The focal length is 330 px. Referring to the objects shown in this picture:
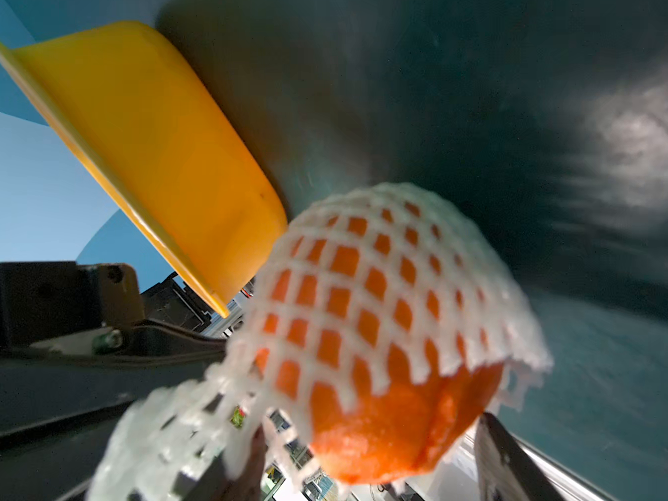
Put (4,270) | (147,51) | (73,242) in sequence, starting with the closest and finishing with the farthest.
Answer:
(4,270) < (147,51) < (73,242)

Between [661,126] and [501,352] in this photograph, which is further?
[501,352]

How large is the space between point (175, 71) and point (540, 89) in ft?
0.553

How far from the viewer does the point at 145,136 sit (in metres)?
0.162

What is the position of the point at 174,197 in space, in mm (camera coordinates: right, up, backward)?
(-75, 24, -166)

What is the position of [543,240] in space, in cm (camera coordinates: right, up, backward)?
(6.0, 0.3, -9.0)

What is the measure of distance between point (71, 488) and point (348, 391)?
0.350 feet

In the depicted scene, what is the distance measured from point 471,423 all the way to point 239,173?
15.7 cm

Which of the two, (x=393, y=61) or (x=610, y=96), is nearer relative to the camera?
(x=610, y=96)

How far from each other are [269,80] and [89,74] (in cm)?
7.9

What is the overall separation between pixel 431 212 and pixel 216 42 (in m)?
0.127

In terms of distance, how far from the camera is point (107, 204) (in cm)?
70.6

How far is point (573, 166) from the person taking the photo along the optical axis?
73 millimetres

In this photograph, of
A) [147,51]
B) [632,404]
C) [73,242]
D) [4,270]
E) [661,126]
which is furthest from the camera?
[73,242]

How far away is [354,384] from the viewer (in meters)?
0.074

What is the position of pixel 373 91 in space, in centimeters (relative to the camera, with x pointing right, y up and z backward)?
(1.3, 4.7, -10.4)

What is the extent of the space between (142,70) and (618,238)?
0.645 feet

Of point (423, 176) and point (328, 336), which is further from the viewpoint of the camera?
point (423, 176)

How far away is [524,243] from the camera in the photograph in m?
0.096

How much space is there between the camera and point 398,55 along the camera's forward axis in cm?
9.0

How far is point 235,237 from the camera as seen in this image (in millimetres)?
187

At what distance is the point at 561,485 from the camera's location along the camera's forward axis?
171 mm

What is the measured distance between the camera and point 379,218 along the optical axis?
9.1cm
